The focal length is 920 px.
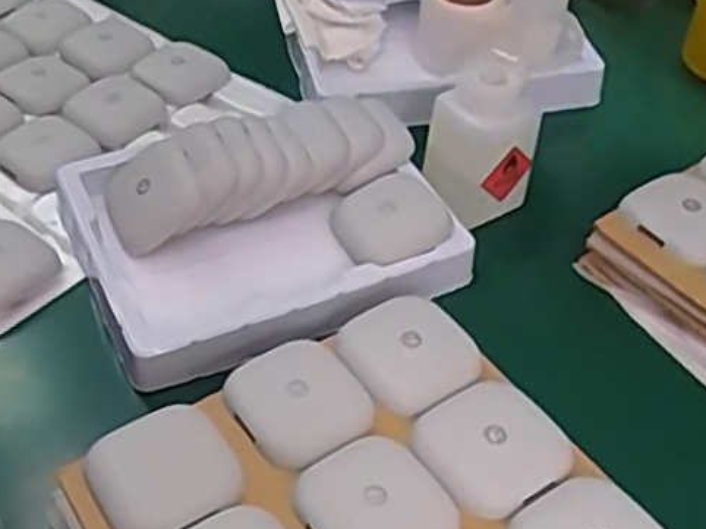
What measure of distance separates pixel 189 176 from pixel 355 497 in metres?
0.243

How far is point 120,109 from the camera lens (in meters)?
0.673

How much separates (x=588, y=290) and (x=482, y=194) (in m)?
0.090

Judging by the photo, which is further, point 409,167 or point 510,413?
point 409,167

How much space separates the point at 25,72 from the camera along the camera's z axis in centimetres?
70.5

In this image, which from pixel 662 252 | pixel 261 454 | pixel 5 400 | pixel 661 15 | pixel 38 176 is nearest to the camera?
pixel 261 454

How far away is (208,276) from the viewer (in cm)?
55.0

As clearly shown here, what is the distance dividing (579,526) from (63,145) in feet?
1.405

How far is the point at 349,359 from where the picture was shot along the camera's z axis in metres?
0.478

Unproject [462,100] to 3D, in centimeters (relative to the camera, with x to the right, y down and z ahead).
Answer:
(6.6, -10.1, 58.1)

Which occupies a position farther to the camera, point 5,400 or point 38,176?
point 38,176

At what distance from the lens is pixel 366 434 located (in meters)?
0.449

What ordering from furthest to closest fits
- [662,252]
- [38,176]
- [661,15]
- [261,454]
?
[661,15]
[38,176]
[662,252]
[261,454]

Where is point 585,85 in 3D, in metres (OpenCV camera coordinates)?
(0.171, -0.133, 0.710)

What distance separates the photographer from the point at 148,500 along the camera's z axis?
0.408m

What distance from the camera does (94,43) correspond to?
73.8cm

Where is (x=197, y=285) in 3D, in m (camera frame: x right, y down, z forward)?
(-0.094, 0.012, 0.545)

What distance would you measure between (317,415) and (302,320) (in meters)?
0.084

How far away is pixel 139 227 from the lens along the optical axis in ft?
1.802

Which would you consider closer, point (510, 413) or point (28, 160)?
point (510, 413)

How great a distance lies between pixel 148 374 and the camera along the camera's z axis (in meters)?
0.496

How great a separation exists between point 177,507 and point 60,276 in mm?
213

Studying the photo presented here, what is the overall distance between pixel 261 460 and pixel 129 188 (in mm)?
216
